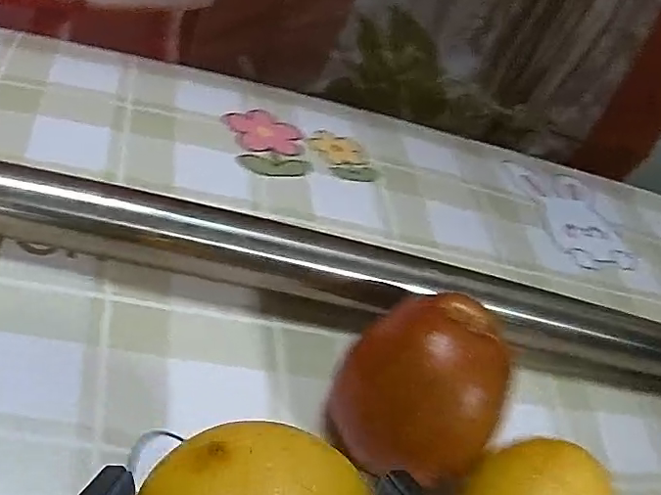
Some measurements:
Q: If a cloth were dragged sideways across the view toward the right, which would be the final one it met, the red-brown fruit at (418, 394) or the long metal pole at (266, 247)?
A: The red-brown fruit.
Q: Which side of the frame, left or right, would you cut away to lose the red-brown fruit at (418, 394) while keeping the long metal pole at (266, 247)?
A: Right.
